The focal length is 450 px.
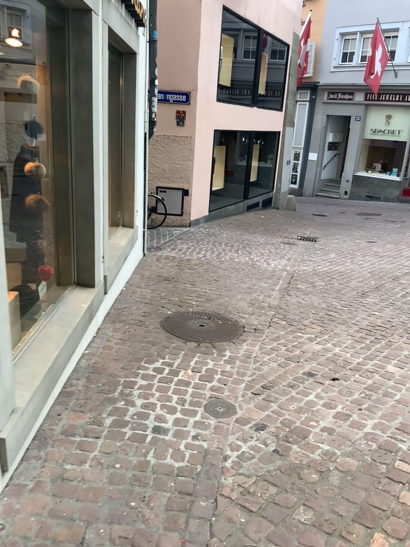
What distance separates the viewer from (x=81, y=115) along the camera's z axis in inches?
123

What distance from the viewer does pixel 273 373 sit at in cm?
312

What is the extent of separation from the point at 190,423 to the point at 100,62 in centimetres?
250

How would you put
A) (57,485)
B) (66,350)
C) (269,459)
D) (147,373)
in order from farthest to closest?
(147,373), (66,350), (269,459), (57,485)

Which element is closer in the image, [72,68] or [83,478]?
[83,478]

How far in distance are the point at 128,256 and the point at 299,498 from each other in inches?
132

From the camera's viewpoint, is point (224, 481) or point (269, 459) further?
point (269, 459)

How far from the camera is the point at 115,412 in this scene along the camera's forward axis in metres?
2.54

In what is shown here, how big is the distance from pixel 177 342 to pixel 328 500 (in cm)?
184

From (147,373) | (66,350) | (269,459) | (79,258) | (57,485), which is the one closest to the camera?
(57,485)

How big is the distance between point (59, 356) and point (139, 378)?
0.57 meters

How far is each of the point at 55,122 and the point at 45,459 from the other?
2192 mm

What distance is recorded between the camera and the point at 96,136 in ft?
10.8

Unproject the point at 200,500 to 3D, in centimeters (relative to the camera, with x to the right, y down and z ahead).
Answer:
(-1, 100, 196)

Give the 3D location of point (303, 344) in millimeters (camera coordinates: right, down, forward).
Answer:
(792, 612, 3631)

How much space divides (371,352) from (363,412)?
924 millimetres

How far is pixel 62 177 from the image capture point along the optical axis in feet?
10.7

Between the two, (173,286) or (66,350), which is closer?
(66,350)

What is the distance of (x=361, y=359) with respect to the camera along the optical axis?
332 centimetres

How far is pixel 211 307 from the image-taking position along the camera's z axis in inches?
173

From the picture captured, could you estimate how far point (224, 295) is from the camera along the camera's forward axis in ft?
15.8

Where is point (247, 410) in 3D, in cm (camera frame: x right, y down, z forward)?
(26, 84, 267)

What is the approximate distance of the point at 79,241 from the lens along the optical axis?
3.41 m
